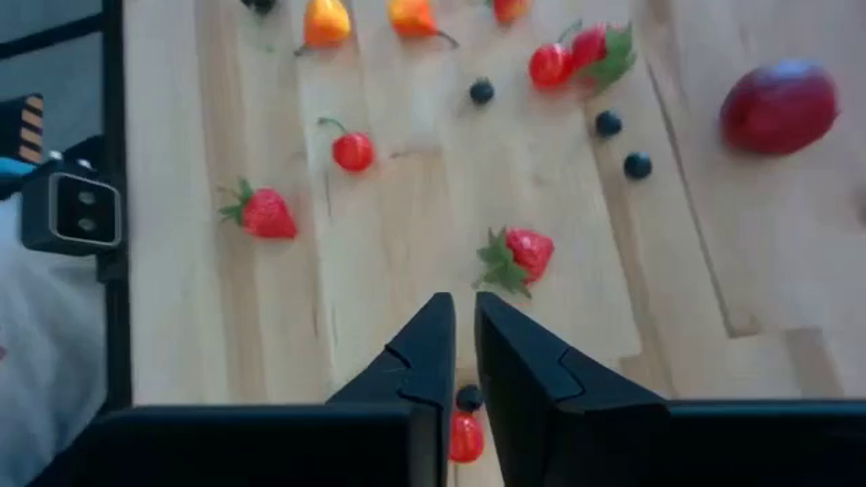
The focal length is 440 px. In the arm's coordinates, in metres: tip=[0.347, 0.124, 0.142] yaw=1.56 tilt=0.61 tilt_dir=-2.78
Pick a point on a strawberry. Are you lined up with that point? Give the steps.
Strawberry: pixel (521, 254)
Spot straight below the gripper: (513, 327)
Gap right in the image: about 0.007 m
Gap up in the image: about 0.036 m
Image right, in the arm's axes = (cos(yaw), sin(yaw)) = (cos(1.56), sin(1.56)) = (0.011, 1.000)
Image up, in the arm's axes = (-sin(yaw), cos(yaw)) = (-1.000, 0.011)
Move = gap right * image right + gap up * image up = 0.007 * (0.011, 1.000) + 0.036 * (-1.000, 0.011) = (-0.036, 0.007) m
Target = tip + move = (0.347, 0.124) + (-0.036, 0.007) = (0.311, 0.131) m
Distance to move = sqrt((-0.036)^2 + 0.007^2) = 0.037 m
Lined up (within 0.02 m)? 0.037 >= 0.02, so no
